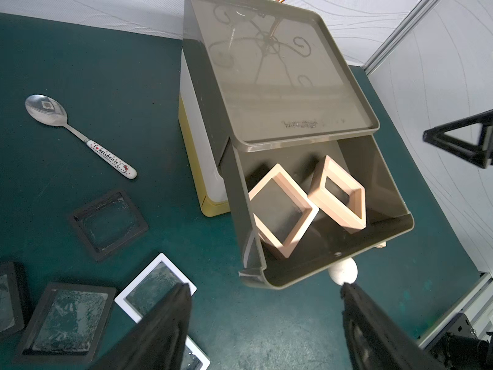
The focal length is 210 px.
If the image were cropped to keep only x < width / 2, would the white ball knob be cut out?
yes
Which way, left or right, should a helper shove the white ball knob, as seen by the camera, so the gap between it and the gripper shrinks?
left
